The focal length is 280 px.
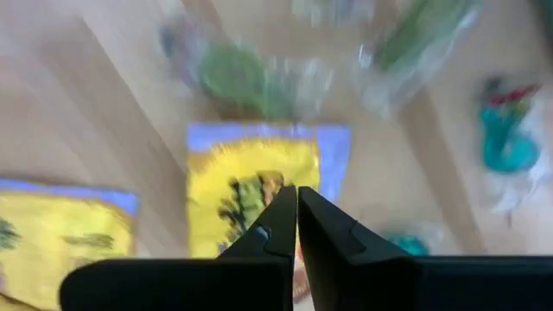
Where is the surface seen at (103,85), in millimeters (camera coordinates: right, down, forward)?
(-84, -34, 135)

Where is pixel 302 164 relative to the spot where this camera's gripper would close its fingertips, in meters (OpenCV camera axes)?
(0.003, -0.014, 0.026)

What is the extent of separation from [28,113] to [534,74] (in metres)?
0.254

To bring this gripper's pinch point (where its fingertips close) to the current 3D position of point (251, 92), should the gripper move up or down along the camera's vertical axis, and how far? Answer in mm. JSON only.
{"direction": "up", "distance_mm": 49}

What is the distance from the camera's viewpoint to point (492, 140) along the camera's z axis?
5.75 inches

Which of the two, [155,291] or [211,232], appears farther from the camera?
[211,232]

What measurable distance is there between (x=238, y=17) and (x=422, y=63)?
92 millimetres

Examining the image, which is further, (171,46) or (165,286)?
(171,46)

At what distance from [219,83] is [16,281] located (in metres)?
0.150

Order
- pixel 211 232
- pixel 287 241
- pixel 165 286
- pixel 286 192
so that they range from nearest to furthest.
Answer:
pixel 165 286 → pixel 287 241 → pixel 286 192 → pixel 211 232

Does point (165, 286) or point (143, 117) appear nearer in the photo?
point (165, 286)

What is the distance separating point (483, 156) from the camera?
151 mm

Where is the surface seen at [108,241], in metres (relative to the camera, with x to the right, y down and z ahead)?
(-0.090, 0.047, 0.151)

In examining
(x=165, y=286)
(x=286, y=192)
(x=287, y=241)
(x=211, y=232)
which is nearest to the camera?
(x=165, y=286)

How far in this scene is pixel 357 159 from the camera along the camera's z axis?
5.89 inches

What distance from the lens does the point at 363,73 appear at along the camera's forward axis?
0.138m

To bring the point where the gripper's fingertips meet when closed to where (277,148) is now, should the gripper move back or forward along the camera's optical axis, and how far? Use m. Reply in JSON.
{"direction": "forward", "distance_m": 0.024}

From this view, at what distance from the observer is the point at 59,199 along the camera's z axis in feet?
0.469

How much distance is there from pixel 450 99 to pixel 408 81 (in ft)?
0.083

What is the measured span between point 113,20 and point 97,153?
6.6 centimetres

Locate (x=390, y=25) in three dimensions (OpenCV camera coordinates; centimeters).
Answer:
(5.5, -6.1, 13.3)

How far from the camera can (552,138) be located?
0.150 metres

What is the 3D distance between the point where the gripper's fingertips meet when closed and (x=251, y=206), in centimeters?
3.2

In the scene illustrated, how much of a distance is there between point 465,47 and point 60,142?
20.8cm

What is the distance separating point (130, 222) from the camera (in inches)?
5.99

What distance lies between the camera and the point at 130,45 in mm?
131

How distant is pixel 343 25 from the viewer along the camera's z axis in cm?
13.2
